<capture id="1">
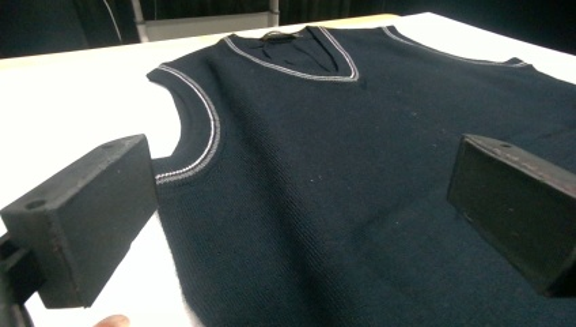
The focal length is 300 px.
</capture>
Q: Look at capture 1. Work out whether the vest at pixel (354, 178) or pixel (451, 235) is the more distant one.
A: the vest at pixel (354, 178)
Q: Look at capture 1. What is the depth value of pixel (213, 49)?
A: 14.2 inches
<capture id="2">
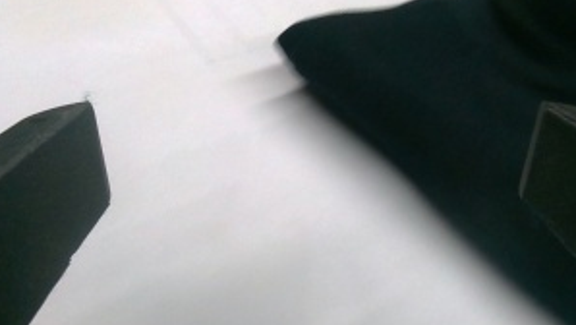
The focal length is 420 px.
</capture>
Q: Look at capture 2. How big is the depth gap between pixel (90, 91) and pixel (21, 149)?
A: 6.4 inches
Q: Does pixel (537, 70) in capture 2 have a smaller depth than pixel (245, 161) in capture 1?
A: no
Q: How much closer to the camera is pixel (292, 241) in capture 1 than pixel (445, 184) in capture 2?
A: 1.5 inches
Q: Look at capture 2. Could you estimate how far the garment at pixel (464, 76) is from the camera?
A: 9.8 inches
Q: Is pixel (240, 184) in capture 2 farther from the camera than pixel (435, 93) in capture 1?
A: no
